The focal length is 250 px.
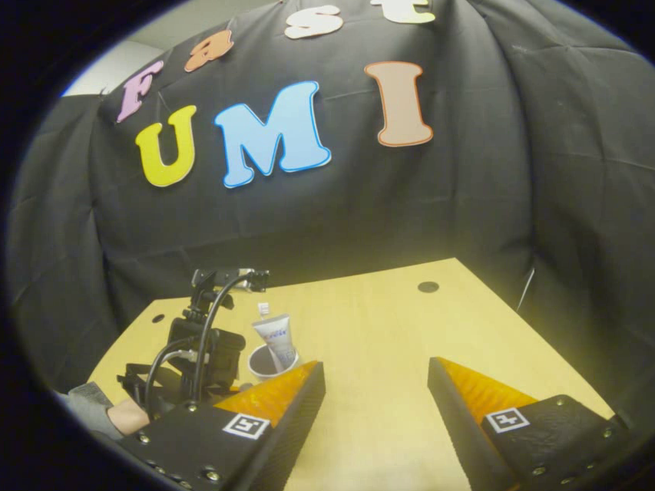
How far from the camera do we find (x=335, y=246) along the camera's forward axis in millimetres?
720

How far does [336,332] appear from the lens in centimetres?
46.3

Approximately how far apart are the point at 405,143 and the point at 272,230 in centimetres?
46.9

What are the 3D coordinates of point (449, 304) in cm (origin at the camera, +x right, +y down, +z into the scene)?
(26.2, 14.5, 47.5)

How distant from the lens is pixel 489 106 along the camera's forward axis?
0.465 metres

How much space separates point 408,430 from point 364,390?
0.100 meters

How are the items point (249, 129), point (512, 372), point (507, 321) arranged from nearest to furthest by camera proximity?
point (512, 372)
point (507, 321)
point (249, 129)

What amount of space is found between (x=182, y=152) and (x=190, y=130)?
3.45 inches

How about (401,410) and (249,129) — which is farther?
(249,129)

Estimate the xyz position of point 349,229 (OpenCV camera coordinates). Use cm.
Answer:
(6.0, -5.1, 69.6)

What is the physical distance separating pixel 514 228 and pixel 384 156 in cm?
43.4

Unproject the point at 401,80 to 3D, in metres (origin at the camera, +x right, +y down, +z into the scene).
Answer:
(0.168, -0.513, 0.503)

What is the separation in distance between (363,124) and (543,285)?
28.29 inches

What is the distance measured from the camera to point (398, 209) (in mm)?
653

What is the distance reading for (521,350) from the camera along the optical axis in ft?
0.917

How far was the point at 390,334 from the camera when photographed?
0.424 m

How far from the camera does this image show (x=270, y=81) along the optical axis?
0.579m

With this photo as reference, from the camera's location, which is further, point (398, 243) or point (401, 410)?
point (398, 243)

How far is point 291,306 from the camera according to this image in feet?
1.957

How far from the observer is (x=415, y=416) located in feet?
0.762

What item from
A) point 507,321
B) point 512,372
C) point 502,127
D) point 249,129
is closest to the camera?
point 512,372

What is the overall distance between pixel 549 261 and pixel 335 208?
0.628 meters

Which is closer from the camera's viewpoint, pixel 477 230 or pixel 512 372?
pixel 512 372
